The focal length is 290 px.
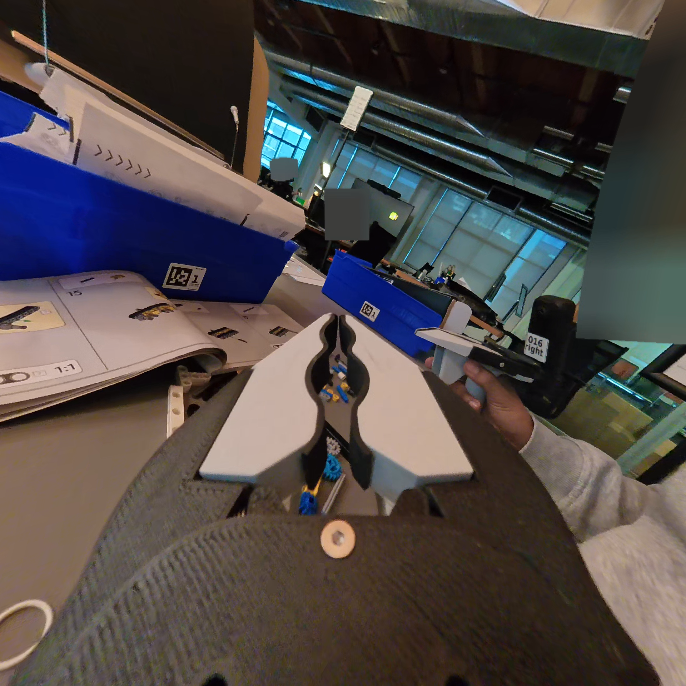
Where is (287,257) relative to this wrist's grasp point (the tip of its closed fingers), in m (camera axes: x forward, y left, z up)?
(0.243, 0.076, 0.104)

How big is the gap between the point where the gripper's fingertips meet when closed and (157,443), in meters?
0.132

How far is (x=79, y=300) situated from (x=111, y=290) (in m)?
0.023

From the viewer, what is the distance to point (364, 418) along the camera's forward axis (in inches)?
3.08

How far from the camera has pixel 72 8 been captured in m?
0.287

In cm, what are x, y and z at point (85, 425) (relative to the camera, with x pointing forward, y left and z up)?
(15.7, 14.0, -4.5)

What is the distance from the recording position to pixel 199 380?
21.9 centimetres

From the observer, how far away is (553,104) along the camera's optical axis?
11.073ft

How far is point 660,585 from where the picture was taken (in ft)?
0.605

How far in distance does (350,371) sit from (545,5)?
3.199 m

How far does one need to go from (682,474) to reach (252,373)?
382 mm

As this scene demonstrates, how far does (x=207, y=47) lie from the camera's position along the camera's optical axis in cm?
39.5

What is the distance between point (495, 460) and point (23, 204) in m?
0.289

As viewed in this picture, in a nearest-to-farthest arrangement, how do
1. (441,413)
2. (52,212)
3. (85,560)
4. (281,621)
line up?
(281,621) < (441,413) < (85,560) < (52,212)

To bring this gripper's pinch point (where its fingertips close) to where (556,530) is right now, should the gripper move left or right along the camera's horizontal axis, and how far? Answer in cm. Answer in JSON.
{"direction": "right", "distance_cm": 4.1}

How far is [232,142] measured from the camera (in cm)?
44.8

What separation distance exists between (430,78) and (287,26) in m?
2.583

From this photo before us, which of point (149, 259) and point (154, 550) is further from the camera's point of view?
point (149, 259)

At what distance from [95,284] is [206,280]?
0.112 m

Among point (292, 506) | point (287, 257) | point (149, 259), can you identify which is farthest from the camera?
point (287, 257)

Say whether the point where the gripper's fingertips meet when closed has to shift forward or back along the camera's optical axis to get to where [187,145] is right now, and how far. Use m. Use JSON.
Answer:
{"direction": "forward", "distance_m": 0.230}

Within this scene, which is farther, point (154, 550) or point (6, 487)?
point (6, 487)

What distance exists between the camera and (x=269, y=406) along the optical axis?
0.267 feet

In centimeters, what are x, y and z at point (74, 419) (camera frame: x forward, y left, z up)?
(15.6, 14.6, -4.2)

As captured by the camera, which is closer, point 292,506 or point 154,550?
point 154,550

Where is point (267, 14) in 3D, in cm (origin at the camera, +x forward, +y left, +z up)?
(466.2, 123.0, 532.7)

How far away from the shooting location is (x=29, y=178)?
0.176 metres
